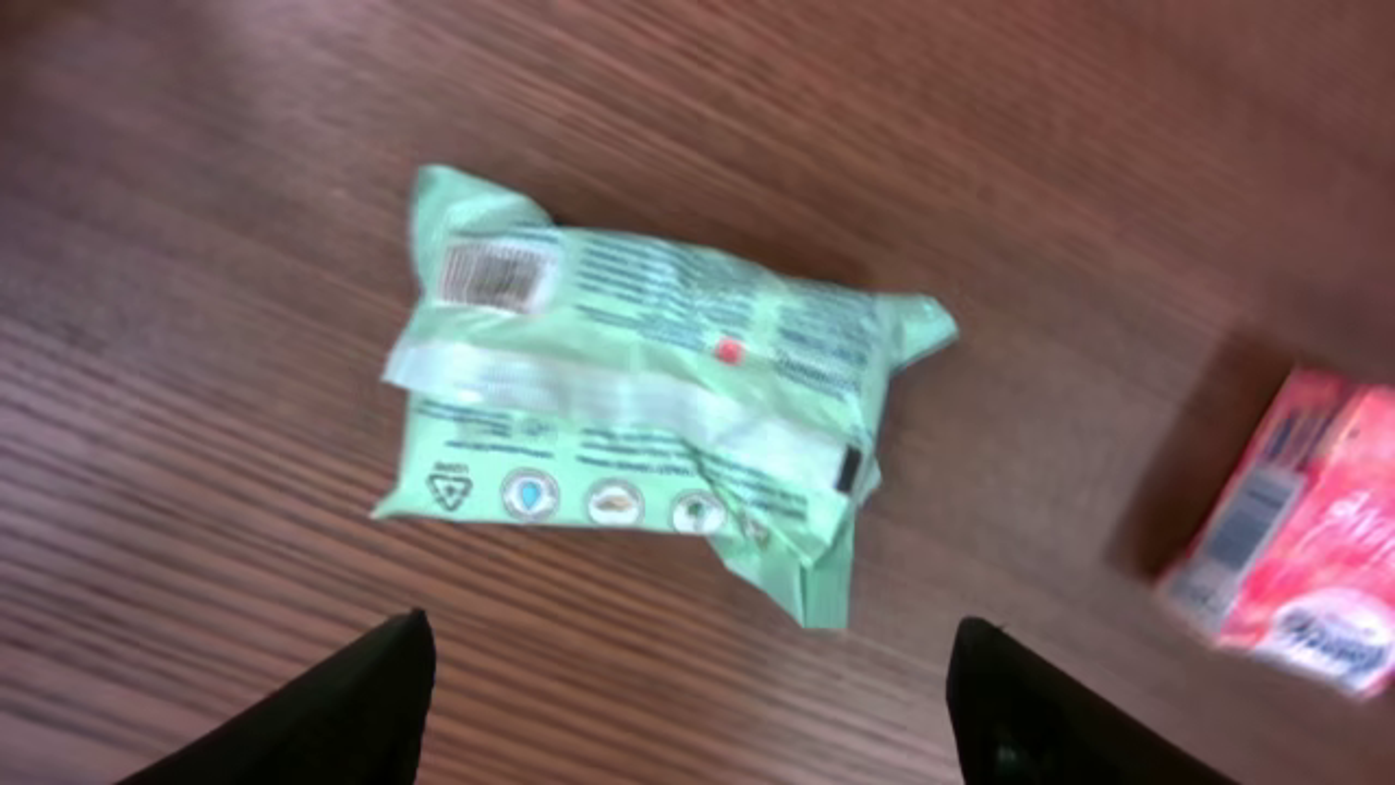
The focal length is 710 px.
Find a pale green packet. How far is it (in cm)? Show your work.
Position in the image: (646, 380)
Edges: (400, 339), (876, 467)
Apparent size = sqrt((876 - 400)^2 + (467 - 339)^2) = 493 px
Real size ≈ 11.0 cm
Depth = focal length * real size / apparent size = 710 * 11.0 / 493 = 15.8 cm
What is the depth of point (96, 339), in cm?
17.8
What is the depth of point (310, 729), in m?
0.066
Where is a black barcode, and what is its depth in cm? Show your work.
Position in the image: (1252, 515)
Edges: (1218, 564), (1280, 471)
Apparent size = sqrt((1280 - 1218)^2 + (564 - 471)^2) = 112 px
Real size ≈ 2.8 cm
Depth = focal length * real size / apparent size = 710 * 2.8 / 112 = 17.7 cm
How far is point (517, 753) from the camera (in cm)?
21.5
